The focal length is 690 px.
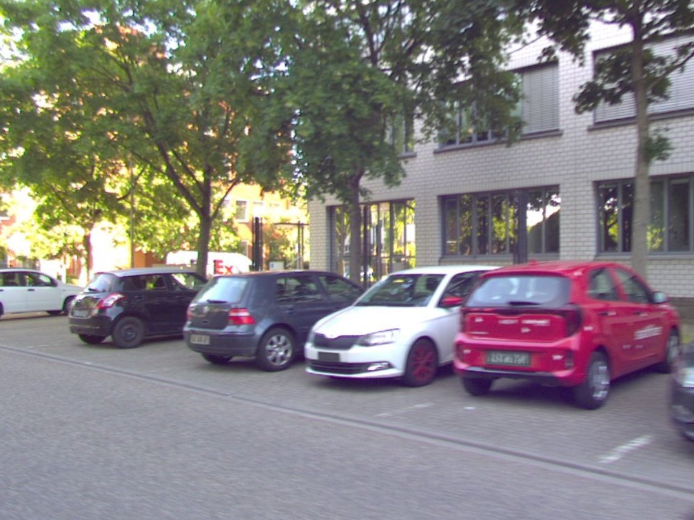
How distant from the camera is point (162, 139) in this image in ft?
60.0

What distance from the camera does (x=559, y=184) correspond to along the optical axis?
62.2 feet

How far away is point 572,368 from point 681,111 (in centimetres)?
1274

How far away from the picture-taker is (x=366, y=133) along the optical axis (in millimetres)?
12486

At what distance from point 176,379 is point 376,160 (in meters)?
5.08

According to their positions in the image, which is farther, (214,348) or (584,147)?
(584,147)

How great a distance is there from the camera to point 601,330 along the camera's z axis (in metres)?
6.68

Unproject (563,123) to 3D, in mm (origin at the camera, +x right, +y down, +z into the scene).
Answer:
(6107, -3749, 18845)

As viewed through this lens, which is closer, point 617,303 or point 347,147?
point 617,303

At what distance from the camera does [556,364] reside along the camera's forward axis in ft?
21.5

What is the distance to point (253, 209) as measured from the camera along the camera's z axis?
62.8 metres

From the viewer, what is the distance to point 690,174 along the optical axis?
53.1 feet

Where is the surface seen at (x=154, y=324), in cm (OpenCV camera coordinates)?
(-369, 123, 1386)

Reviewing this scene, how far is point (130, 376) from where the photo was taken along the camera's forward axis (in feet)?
35.2

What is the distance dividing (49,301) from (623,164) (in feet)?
57.0

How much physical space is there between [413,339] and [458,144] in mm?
16714

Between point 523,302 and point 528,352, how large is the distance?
512 mm

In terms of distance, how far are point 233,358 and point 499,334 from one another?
4278mm

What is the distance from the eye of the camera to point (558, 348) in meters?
6.61

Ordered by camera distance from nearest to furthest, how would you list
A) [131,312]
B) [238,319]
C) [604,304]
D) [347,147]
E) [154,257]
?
1. [604,304]
2. [238,319]
3. [347,147]
4. [131,312]
5. [154,257]

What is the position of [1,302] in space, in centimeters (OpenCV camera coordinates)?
(-997, 120, 2130)

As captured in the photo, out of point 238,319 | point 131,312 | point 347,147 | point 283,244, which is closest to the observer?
point 238,319

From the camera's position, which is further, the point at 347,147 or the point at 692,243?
the point at 692,243
